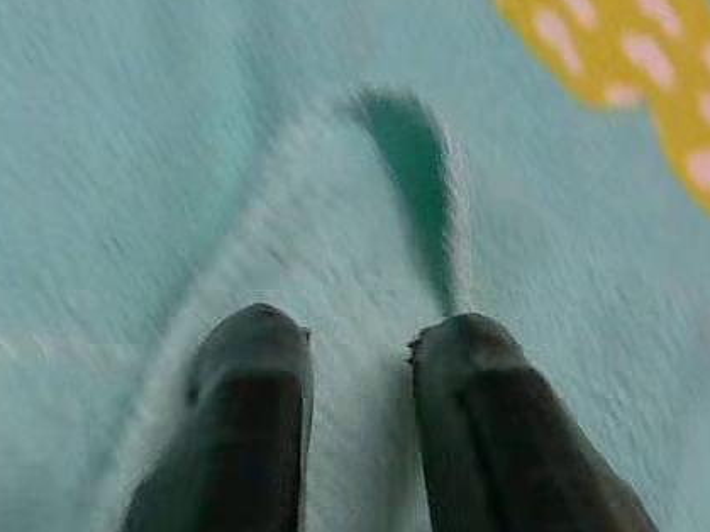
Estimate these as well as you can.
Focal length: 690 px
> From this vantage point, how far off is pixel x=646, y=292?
14.7 centimetres.
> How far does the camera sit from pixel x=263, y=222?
It's 11.4 centimetres away.
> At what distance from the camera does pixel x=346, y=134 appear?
I'd estimate 12.9 centimetres.
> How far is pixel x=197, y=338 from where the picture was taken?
Depth: 10.2 centimetres.
